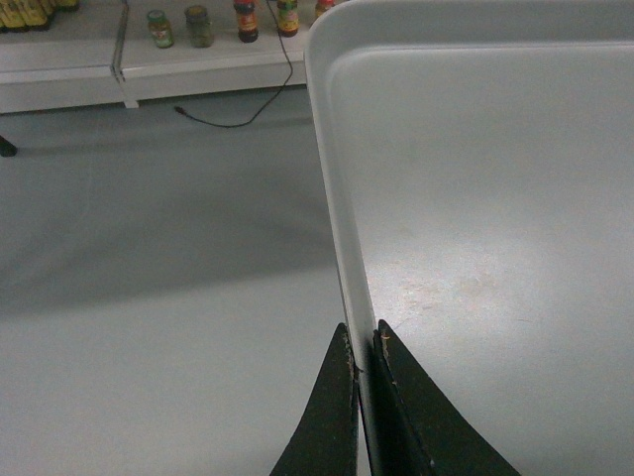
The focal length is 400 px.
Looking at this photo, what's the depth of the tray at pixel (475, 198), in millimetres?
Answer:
approx. 125 mm
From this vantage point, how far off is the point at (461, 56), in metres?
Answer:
approx. 0.158 m
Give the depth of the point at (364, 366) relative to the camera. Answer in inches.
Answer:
approx. 3.4 in
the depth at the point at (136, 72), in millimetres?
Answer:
approx. 1273 mm
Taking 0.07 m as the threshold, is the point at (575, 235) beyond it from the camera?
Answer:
yep
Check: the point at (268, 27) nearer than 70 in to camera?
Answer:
yep
